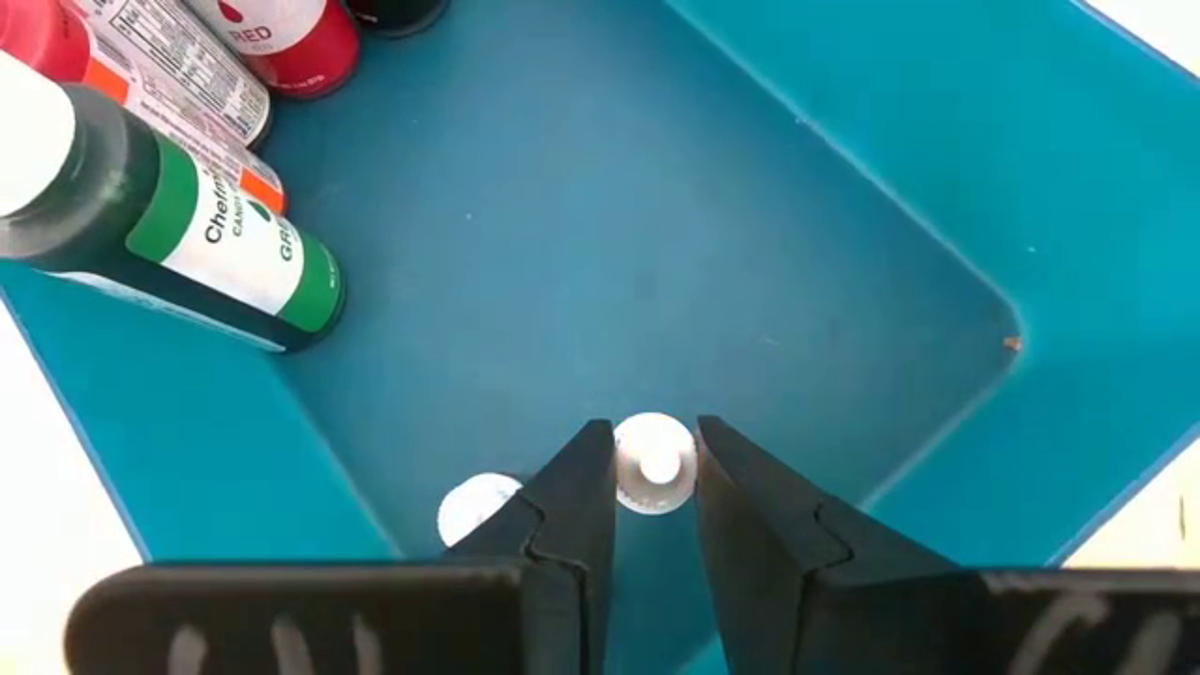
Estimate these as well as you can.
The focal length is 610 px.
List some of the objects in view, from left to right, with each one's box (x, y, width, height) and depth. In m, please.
1. blue plastic bin: [0, 0, 1200, 673]; 0.163 m
2. red food coloring bottle: [188, 0, 172, 98]; 0.177 m

